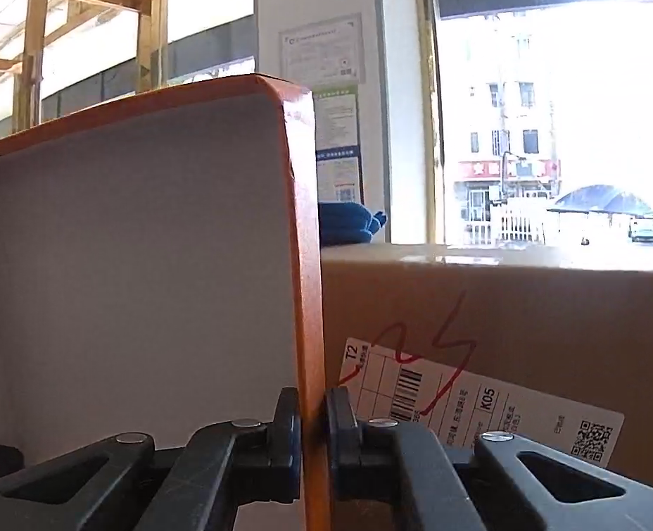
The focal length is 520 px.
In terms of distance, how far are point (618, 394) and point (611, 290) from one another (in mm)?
37

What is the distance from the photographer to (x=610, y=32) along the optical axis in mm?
2558

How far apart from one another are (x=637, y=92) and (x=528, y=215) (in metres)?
1.037

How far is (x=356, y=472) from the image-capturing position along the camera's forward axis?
8.9 cm

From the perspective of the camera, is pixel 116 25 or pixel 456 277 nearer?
pixel 456 277

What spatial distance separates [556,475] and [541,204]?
321.2 cm

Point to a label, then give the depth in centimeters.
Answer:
[478, 408], 18.5 centimeters

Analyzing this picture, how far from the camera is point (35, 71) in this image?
2214 mm

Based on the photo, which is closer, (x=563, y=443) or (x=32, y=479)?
(x=32, y=479)

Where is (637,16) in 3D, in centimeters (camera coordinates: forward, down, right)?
(246.6, -148.2, 185.6)

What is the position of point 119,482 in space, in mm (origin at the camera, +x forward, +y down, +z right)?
(70, 33, -31)

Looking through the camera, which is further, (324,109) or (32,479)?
(324,109)

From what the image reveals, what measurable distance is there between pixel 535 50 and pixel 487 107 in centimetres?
47.5

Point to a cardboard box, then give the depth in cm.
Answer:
(640, 366), 15.9 cm

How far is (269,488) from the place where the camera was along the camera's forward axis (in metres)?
0.088

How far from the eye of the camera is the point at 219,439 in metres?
0.088

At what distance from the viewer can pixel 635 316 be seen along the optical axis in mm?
159

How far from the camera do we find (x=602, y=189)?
2.841 meters

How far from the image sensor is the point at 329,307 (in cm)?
21.2
